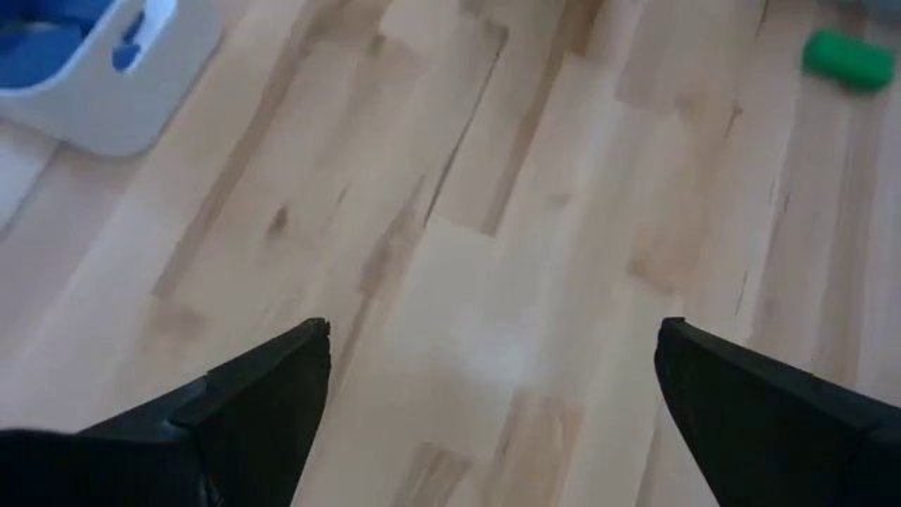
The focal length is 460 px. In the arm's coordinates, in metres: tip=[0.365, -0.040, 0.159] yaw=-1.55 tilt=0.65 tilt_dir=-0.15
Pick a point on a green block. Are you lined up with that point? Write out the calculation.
Green block: at (842, 58)
Going straight down, the gripper lands at: (437, 370)
Offset right in the image: about 0.302 m
Offset up in the image: about 0.229 m
Image right, in the arm's axes = (cos(yaw), sin(yaw)) = (cos(-1.55), sin(-1.55)) = (0.021, -1.000)
Image up, in the arm's axes = (-sin(yaw), cos(yaw)) = (1.000, 0.021)
Move = offset right * image right + offset up * image up = 0.302 * (0.021, -1.000) + 0.229 * (1.000, 0.021) = (0.235, -0.297) m
New position = tip + move = (0.365, -0.040) + (0.235, -0.297) = (0.600, -0.337) m
Distance to move = sqrt(0.235^2 + (-0.297)^2) = 0.379 m
Lined up (within 0.02 m)? 0.379 >= 0.02, so no
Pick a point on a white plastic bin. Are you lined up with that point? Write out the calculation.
White plastic bin: at (104, 107)
Going straight down, the gripper lands at: (437, 370)
Offset right in the image: about -0.181 m
Offset up in the image: about 0.131 m
Image right, in the arm's axes = (cos(yaw), sin(yaw)) = (cos(-1.55), sin(-1.55)) = (0.021, -1.000)
Image up, in the arm's axes = (-sin(yaw), cos(yaw)) = (1.000, 0.021)
Move = offset right * image right + offset up * image up = -0.181 * (0.021, -1.000) + 0.131 * (1.000, 0.021) = (0.127, 0.184) m
New position = tip + move = (0.365, -0.040) + (0.127, 0.184) = (0.492, 0.144) m
Distance to move = sqrt(0.127^2 + 0.184^2) = 0.224 m
Lined up (within 0.02 m)? 0.224 >= 0.02, so no
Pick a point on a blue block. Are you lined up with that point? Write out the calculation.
Blue block: at (35, 51)
Going straight down, the gripper lands at: (437, 370)
Offset right in the image: about -0.245 m
Offset up in the image: about 0.183 m
Image right, in the arm's axes = (cos(yaw), sin(yaw)) = (cos(-1.55), sin(-1.55)) = (0.021, -1.000)
Image up, in the arm's axes = (-sin(yaw), cos(yaw)) = (1.000, 0.021)
Move = offset right * image right + offset up * image up = -0.245 * (0.021, -1.000) + 0.183 * (1.000, 0.021) = (0.178, 0.249) m
New position = tip + move = (0.365, -0.040) + (0.178, 0.249) = (0.543, 0.209) m
Distance to move = sqrt(0.178^2 + 0.249^2) = 0.306 m
Lined up (within 0.02 m)? 0.306 >= 0.02, so no
